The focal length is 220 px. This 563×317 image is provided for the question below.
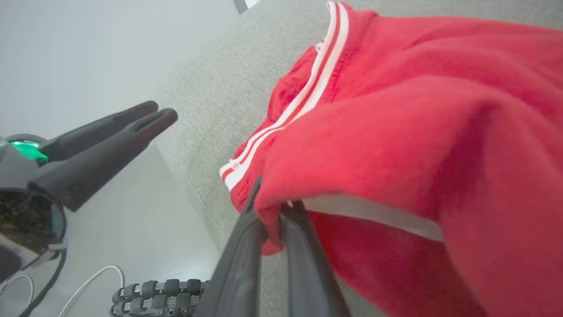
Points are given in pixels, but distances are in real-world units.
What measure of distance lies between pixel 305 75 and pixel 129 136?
125 millimetres

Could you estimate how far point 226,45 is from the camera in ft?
1.15

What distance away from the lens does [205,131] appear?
237mm

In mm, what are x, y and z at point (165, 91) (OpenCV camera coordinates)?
(-197, -140, 362)

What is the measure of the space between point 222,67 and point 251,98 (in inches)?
4.60

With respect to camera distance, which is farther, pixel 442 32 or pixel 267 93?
pixel 267 93

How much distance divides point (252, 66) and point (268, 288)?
9.40 inches

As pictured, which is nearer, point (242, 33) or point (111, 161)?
point (111, 161)

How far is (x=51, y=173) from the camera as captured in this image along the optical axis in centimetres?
10.9

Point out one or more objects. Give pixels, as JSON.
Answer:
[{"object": "red garment", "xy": [396, 131]}]

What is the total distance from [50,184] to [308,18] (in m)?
0.30

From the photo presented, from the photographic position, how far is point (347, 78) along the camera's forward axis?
14.5 centimetres

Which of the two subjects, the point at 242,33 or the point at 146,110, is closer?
the point at 146,110

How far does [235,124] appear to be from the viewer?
21.4 cm

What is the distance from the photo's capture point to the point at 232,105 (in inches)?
9.20

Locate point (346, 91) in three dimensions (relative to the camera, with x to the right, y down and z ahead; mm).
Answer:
(41, -54, 141)

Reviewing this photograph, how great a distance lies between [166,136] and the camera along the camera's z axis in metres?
0.28

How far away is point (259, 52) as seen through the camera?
27.3 centimetres
